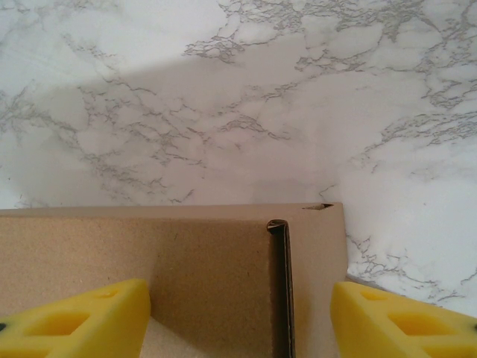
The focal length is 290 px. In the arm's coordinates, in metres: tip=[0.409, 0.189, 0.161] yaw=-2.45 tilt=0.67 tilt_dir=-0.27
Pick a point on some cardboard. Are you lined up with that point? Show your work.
Cardboard: pixel (222, 268)
Spot straight below the gripper: (240, 294)
Gap right in the picture ~ -0.002 m
Gap up in the picture ~ 0.010 m
Picture right, in the arm's axes = (cos(yaw), sin(yaw)) = (cos(-2.45), sin(-2.45)) = (-0.770, -0.638)
Picture up, in the arm's axes = (-sin(yaw), cos(yaw)) = (0.638, -0.770)
Move = gap right * picture right + gap up * picture up = -0.002 * (-0.770, -0.638) + 0.010 * (0.638, -0.770) = (0.008, -0.006) m
Goal = tip + move = (0.409, 0.189) + (0.008, -0.006) = (0.417, 0.183) m
Distance to move = sqrt(0.008**2 + (-0.006)**2) = 0.010 m
Lined up (within 0.02 m)? 0.010 < 0.02, so yes
